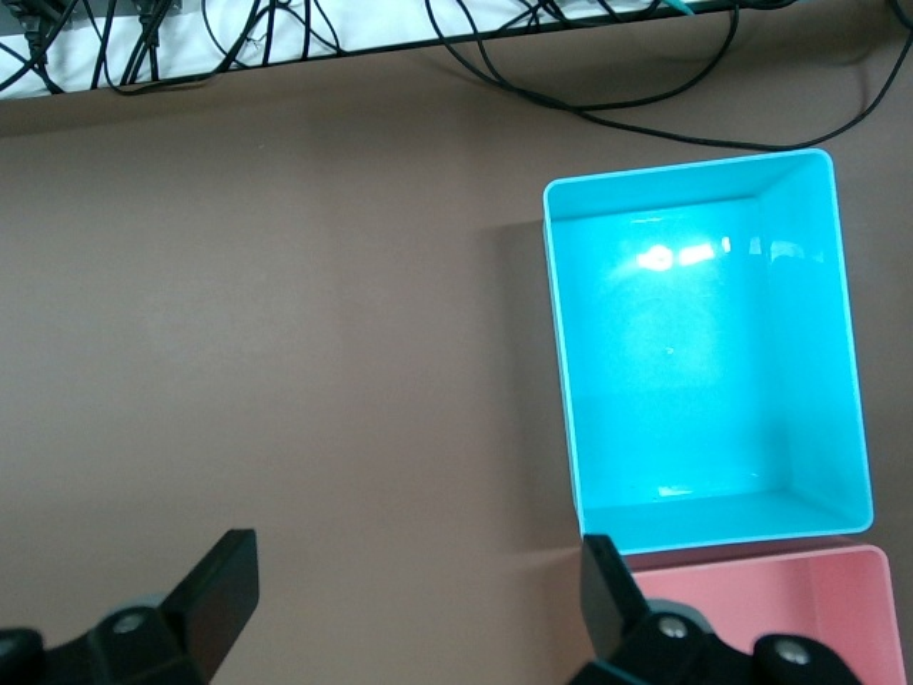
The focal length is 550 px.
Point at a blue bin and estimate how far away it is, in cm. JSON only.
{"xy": [702, 300], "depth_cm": 55.9}
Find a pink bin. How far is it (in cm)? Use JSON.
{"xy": [829, 595], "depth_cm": 52.3}
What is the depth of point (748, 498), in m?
0.541
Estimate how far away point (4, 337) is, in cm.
59.5
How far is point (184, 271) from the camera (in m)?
0.587
